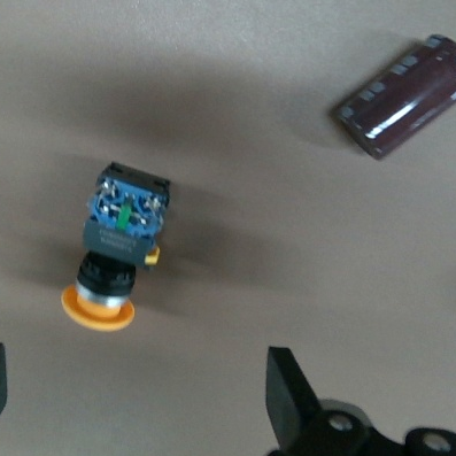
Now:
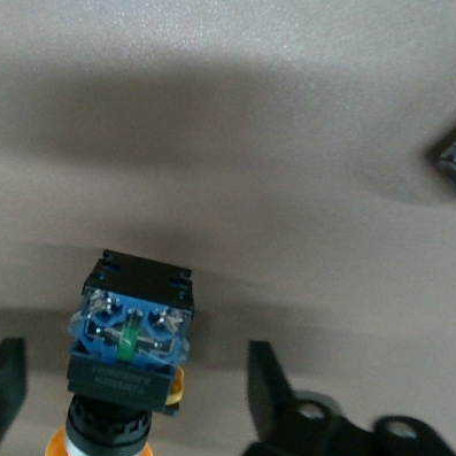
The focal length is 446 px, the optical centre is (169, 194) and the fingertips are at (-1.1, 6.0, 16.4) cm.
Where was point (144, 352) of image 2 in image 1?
[133, 224]
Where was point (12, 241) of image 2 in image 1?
[48, 151]
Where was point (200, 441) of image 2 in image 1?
[169, 309]
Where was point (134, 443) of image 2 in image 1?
[123, 288]
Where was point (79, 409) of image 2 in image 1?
[88, 263]
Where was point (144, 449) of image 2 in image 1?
[128, 298]
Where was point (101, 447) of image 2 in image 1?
[101, 286]
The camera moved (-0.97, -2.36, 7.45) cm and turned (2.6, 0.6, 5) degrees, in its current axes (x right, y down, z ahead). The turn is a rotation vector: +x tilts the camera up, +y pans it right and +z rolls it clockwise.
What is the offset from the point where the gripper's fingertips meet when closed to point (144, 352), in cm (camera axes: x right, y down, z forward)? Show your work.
Match in image 1: (133, 224)
Lens distortion: small
With the camera's turn undone = (133, 224) rotated by (-2.6, -0.6, -5) degrees = (132, 248)
Parallax in y = 248 − 352 = -104 px
Pixels from centre = 248 − 194 = 54 px
Depth = (focal length × move down − pixels from centre × move ahead) ÷ parallax = (446 × (-2.36) − 54 × 7.45) ÷ (-104) = (-1052.56 − 402.3) ÷ (-104) = -1454.86 ÷ (-104) = 14.0 cm
Right of the camera = (x − centre x) × depth ÷ focal length = (144 − 169) × 14.0 ÷ 446 = -0.8 cm
Down from the camera = (y − centre y) × depth ÷ focal length = (352 − 194) × 14.0 ÷ 446 = 5.0 cm
Offset = (right, down, depth) − fingertips = (-0.8, 5.0, 14.0) − (-1.1, 6.0, 16.4) = (0.3, -1.0, -2.4) cm
Between the fingers? maybe
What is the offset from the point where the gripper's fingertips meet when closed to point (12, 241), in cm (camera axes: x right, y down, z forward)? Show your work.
Match in image 1: (48, 151)
Lens distortion: small
With the camera's turn undone = (48, 151) rotated by (-2.6, -0.6, -5) degrees = (41, 182)
Parallax in y = 182 − 241 = -59 px
Pixels from centre = 182 − 194 = -12 px
Depth = (focal length × move down − pixels from centre × move ahead) ÷ parallax = (446 × (-2.36) − (-12) × 7.45) ÷ (-59) = (-1052.56 − (-89.4)) ÷ (-59) = -963.16 ÷ (-59) = 16.3 cm
Right of the camera = (x − centre x) × depth ÷ focal length = (12 − 169) × 16.3 ÷ 446 = -5.7 cm
Down from the camera = (y − centre y) × depth ÷ focal length = (241 − 194) × 16.3 ÷ 446 = 1.7 cm
Offset = (right, down, depth) − fingertips = (-5.7, 1.7, 16.3) − (-1.1, 6.0, 16.4) = (-4.6, -4.3, -0.1) cm
Between the fingers? no
